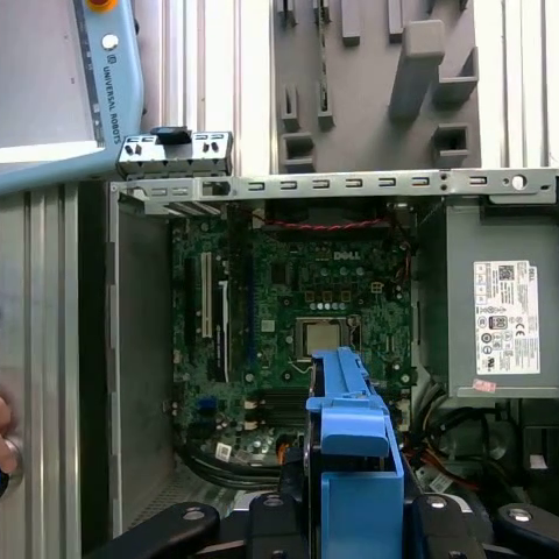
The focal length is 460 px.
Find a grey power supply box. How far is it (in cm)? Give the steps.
Pixel: (504, 304)
Edge pixels: (504, 218), (509, 396)
Apparent span = sqrt((509 - 504)^2 + (396 - 218)^2) = 178 px
Real span ≈ 12.2 cm
Distance from the camera = focal length * real span / apparent span = 460 * 12.2 / 178 = 31.5 cm
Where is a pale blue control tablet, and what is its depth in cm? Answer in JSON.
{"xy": [28, 80], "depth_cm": 47.8}
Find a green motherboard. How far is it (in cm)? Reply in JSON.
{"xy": [296, 327], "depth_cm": 46.0}
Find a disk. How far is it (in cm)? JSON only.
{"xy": [349, 431], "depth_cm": 11.6}
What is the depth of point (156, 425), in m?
0.441
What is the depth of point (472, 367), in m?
0.314
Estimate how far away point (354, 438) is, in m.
0.115
